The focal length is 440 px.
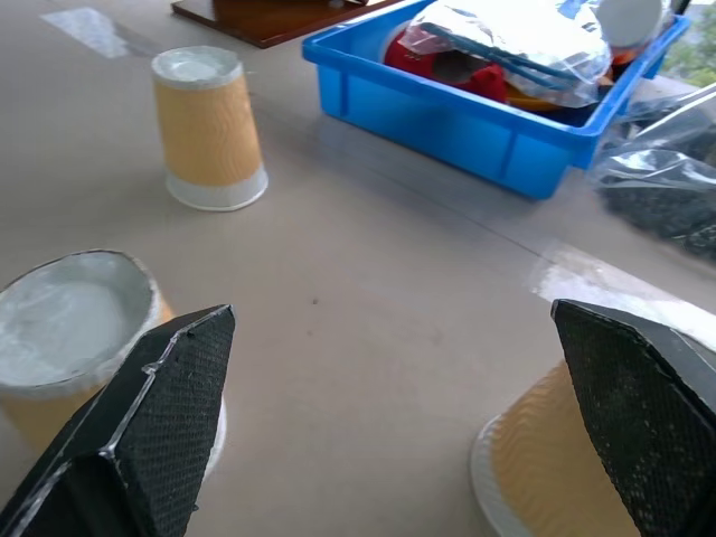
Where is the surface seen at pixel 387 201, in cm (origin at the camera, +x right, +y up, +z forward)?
(2.7, 4.9, 32.4)

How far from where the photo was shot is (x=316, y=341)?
23.6cm

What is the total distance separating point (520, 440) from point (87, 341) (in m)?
0.149

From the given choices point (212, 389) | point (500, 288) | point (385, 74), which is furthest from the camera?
point (385, 74)

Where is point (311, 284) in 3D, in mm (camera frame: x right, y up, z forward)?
(-23, -9, 262)

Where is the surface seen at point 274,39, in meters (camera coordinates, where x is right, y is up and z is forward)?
(-0.085, 0.259, 0.491)

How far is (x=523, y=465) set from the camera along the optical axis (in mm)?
158

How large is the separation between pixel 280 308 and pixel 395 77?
0.192m

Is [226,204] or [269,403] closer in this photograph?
[269,403]

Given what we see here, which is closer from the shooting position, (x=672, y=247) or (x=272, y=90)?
(x=672, y=247)

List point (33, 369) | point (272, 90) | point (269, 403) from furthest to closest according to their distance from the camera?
point (272, 90), point (269, 403), point (33, 369)

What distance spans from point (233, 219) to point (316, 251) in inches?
2.49

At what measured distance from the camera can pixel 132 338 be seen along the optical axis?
13.4cm

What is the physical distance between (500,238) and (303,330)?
0.154 metres

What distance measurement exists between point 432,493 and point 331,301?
0.371 ft

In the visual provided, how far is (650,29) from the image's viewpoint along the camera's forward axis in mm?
372

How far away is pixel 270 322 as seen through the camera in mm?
242

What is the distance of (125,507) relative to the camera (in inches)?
2.29

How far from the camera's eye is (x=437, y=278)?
0.273 m

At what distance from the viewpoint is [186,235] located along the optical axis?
0.935ft

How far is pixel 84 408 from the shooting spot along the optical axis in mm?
62

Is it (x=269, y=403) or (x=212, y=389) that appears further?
(x=269, y=403)
